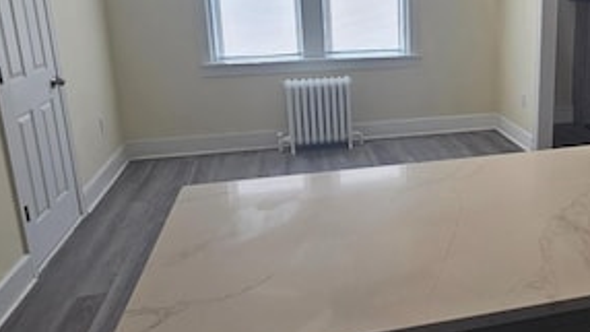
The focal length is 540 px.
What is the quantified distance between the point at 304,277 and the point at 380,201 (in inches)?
16.6

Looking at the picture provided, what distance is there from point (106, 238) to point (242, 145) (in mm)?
1631

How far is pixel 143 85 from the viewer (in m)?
4.90

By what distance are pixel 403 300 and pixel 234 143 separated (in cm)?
408

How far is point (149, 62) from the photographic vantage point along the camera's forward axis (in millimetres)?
4835

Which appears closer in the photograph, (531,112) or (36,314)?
(36,314)

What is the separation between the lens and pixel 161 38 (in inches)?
188

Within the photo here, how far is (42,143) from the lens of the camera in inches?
140

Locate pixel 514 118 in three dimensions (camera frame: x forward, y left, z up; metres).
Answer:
(4.67, -2.01, 0.42)

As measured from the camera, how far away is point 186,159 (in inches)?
196

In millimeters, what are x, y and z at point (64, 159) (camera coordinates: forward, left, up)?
(3846, 1335, 69)

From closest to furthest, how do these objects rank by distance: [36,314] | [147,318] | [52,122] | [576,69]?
[147,318], [36,314], [52,122], [576,69]

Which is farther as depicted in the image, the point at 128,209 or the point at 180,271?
the point at 128,209

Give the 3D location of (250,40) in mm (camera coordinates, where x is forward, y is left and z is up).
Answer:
(4887, 345, 1106)

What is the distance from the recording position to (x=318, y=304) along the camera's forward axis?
3.68 ft

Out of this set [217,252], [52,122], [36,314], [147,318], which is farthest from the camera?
[52,122]

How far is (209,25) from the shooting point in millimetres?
4761

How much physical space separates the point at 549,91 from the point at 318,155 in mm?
2041

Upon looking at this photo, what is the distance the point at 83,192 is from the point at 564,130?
3880mm

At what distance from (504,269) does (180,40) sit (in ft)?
13.4

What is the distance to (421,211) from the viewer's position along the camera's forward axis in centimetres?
146

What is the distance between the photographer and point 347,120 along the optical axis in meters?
4.84

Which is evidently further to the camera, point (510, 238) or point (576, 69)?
point (576, 69)
